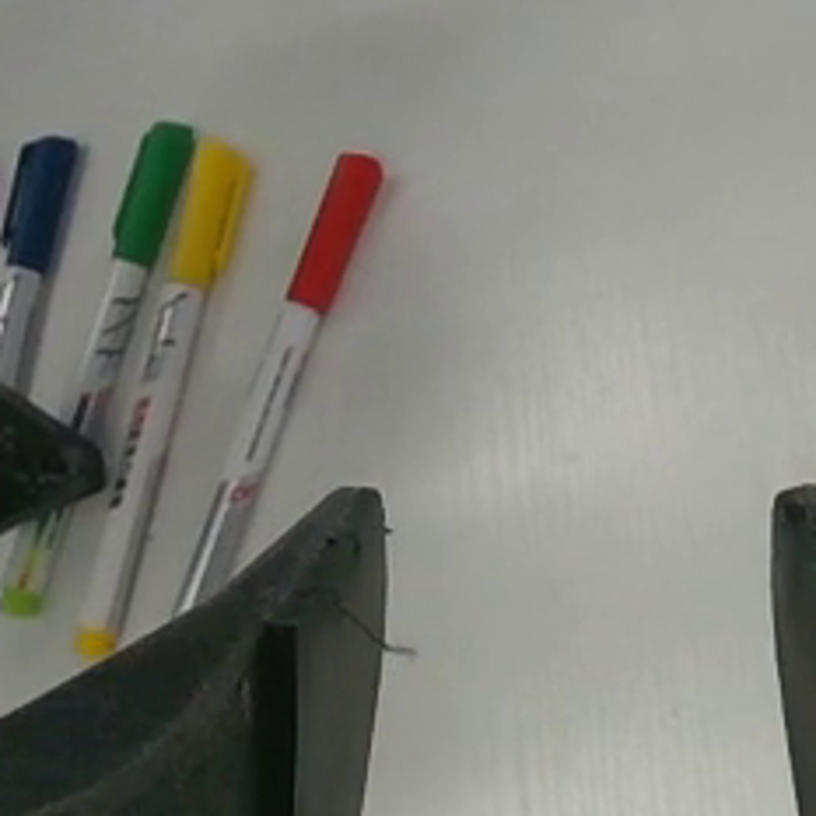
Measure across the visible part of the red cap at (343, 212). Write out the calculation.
Physical size: about 4.1 cm
Edge pixels: (308, 307), (364, 157)
Size in the image = sqrt((364 - 308)^2 + (307 - 157)^2) = 160 px
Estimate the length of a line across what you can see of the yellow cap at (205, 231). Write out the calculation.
Physical size: about 4.0 cm
Edge pixels: (191, 286), (229, 144)
Size in the image = sqrt((229 - 191)^2 + (286 - 144)^2) = 147 px
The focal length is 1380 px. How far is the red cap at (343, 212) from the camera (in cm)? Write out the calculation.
Distance from the camera = focal length * physical size / size in the image = 1380 * 4.1 / 160 = 35.4 cm
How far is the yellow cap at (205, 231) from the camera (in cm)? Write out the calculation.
Distance from the camera = focal length * physical size / size in the image = 1380 * 4.0 / 147 = 37.6 cm
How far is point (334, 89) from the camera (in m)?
0.375
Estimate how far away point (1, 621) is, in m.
0.372
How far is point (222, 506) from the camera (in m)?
0.342
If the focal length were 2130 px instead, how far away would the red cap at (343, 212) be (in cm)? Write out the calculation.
Distance from the camera = focal length * physical size / size in the image = 2130 * 4.1 / 160 = 54.6 cm
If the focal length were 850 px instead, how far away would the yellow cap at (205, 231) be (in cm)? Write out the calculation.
Distance from the camera = focal length * physical size / size in the image = 850 * 4.0 / 147 = 23.1 cm
